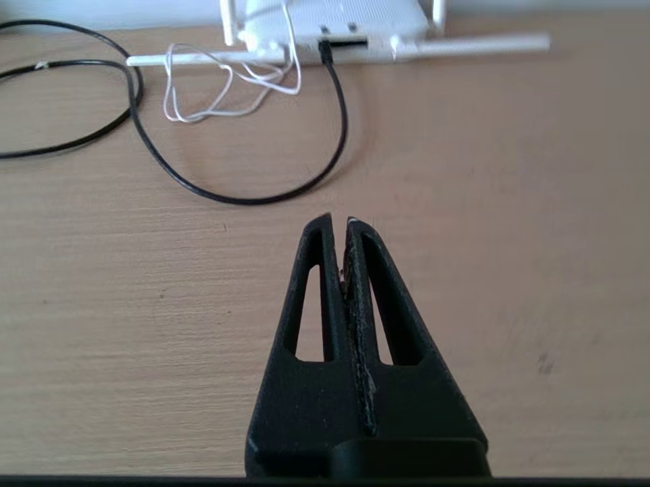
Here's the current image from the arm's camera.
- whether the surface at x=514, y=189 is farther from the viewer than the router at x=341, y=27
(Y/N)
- N
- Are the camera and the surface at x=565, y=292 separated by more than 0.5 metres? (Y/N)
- N
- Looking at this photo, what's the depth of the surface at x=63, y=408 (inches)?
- approximately 10.0 inches
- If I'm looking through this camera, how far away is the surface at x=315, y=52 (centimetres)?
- approximately 47.8 centimetres
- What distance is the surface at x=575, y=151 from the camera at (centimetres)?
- approximately 41.1 centimetres
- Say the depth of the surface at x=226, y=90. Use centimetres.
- approximately 44.7 centimetres
